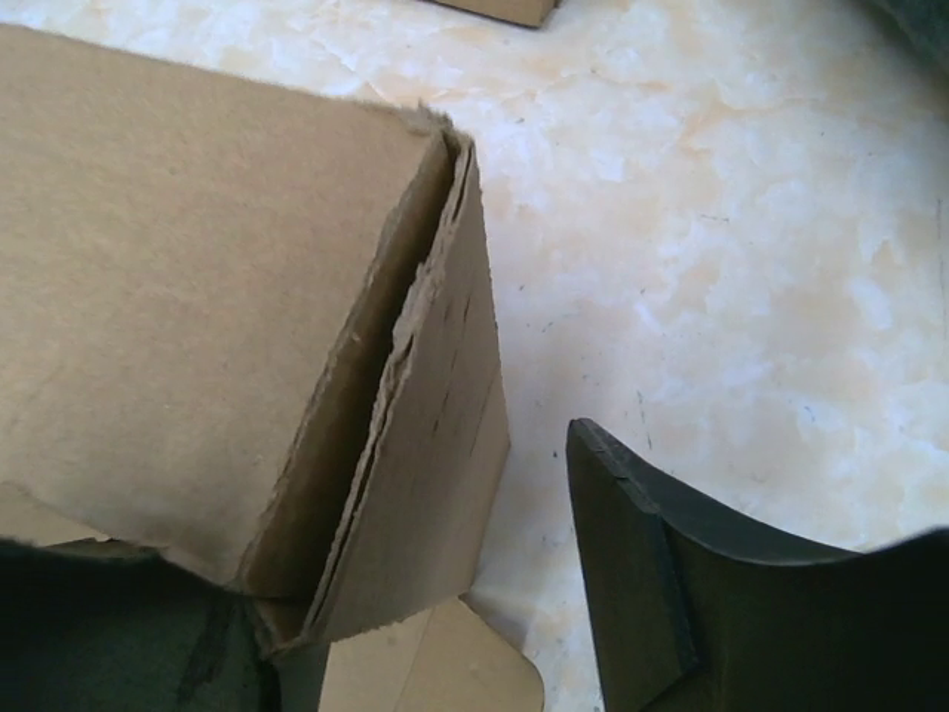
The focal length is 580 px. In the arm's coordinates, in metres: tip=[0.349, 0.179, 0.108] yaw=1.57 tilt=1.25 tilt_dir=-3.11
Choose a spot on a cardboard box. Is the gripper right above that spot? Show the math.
Cardboard box: pixel (252, 370)
Going straight down, the gripper lands at: (459, 439)
Offset right in the picture: about -0.017 m
Offset up in the picture: about -0.011 m (as if seen from straight overhead; perspective puts the point's pixel above the landing spot)
Picture right, in the arm's axes = (cos(yaw), sin(yaw)) = (cos(1.57), sin(1.57)) = (0.001, 1.000)
Picture up, in the arm's axes = (-sin(yaw), cos(yaw)) = (-1.000, 0.001)
Move = offset right * picture right + offset up * picture up = -0.017 * (0.001, 1.000) + (-0.011) * (-1.000, 0.001) = (0.011, -0.017) m
New position = tip + move = (0.349, 0.179) + (0.011, -0.017) = (0.360, 0.162) m
Distance to move = sqrt(0.011^2 + (-0.017)^2) = 0.02025 m
Lined up (within 0.02 m)? 0.02025 >= 0.02, so no
